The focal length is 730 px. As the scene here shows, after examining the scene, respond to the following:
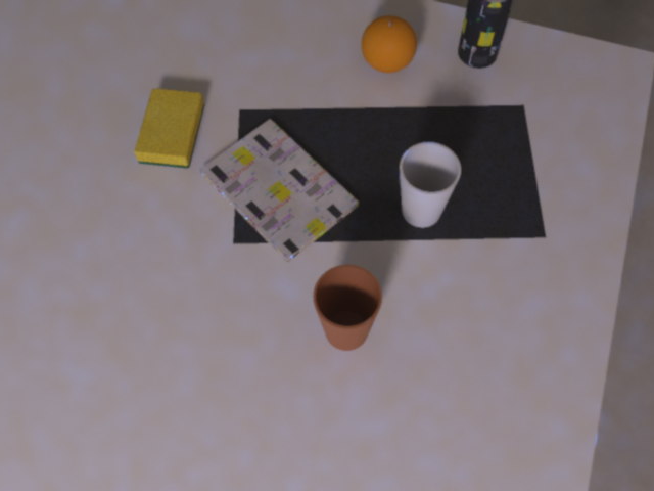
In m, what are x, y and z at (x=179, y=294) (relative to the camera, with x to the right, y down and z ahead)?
(-0.188, 0.062, 0.938)

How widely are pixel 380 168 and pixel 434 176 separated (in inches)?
3.65

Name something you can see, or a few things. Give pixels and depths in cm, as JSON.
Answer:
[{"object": "book", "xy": [279, 189], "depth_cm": 99.2}, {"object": "sponge", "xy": [170, 128], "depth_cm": 101.9}, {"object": "cup", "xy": [427, 176], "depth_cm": 96.1}]

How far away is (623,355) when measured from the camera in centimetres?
178.2

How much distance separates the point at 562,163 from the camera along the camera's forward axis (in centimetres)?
101.8

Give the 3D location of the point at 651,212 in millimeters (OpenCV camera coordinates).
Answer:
(877, -90, 1959)

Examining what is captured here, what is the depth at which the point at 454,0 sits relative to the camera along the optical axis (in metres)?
2.306

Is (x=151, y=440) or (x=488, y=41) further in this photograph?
(x=488, y=41)

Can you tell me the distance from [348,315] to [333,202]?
161 millimetres

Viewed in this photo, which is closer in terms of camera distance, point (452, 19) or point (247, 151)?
point (247, 151)

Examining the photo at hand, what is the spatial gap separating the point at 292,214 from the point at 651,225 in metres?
1.330

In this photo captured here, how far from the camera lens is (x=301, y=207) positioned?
0.980 m

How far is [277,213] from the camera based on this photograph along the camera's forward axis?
3.202 ft

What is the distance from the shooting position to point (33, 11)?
115.4cm

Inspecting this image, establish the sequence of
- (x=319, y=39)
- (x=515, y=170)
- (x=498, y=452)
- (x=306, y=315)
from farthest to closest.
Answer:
(x=319, y=39)
(x=515, y=170)
(x=306, y=315)
(x=498, y=452)

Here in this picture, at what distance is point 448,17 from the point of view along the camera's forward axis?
3.737ft

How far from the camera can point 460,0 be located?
2.306 m

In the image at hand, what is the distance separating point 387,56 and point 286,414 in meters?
0.515
